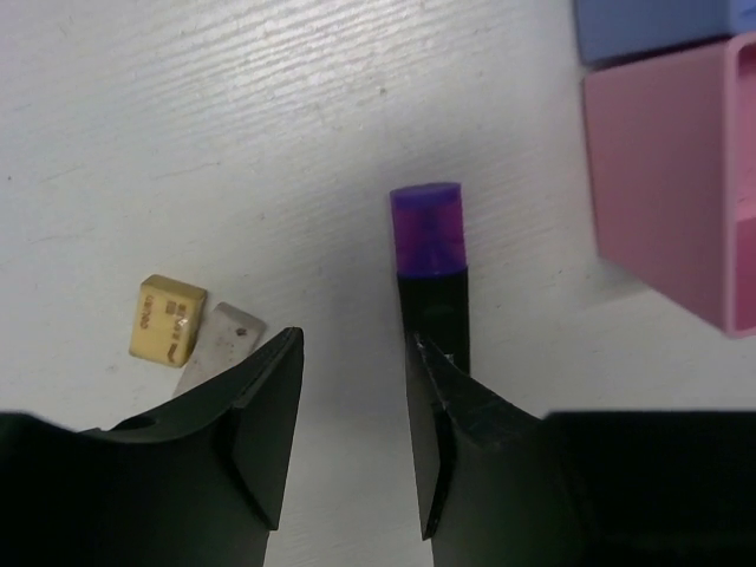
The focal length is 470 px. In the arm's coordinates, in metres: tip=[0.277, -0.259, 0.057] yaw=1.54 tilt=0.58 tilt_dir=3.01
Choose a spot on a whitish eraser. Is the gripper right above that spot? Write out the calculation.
Whitish eraser: at (232, 333)
Going straight down, the gripper lands at: (350, 295)
Offset right in the picture ≈ -0.048 m
Offset up in the picture ≈ -0.012 m
Picture right, in the arm's axes = (cos(yaw), sin(yaw)) = (cos(1.54), sin(1.54)) = (0.031, 1.000)
Picture up, in the arm's axes = (-sin(yaw), cos(yaw)) = (-1.000, 0.031)
Move = offset right × picture right + offset up × picture up = -0.048 × (0.031, 1.000) + (-0.012) × (-1.000, 0.031) = (0.011, -0.048) m
New position = tip + move = (0.277, -0.259) + (0.011, -0.048) = (0.288, -0.307) m
Length of the move = √(0.011² + (-0.048)²) = 0.049 m
Lined up (within 0.02 m)? 0.049 ≥ 0.02, so no
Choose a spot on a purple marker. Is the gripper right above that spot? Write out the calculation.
Purple marker: at (427, 212)
Going straight down, the gripper lands at: (350, 295)
Offset right in the picture ≈ 0.027 m
Offset up in the picture ≈ 0.037 m
Picture right, in the arm's axes = (cos(yaw), sin(yaw)) = (cos(1.54), sin(1.54)) = (0.031, 1.000)
Picture up, in the arm's axes = (-sin(yaw), cos(yaw)) = (-1.000, 0.031)
Move = offset right × picture right + offset up × picture up = 0.027 × (0.031, 1.000) + 0.037 × (-1.000, 0.031) = (-0.036, 0.028) m
New position = tip + move = (0.277, -0.259) + (-0.036, 0.028) = (0.241, -0.231) m
Length of the move = √((-0.036)² + 0.028²) = 0.046 m
Lined up (within 0.02 m)? 0.046 ≥ 0.02, so no
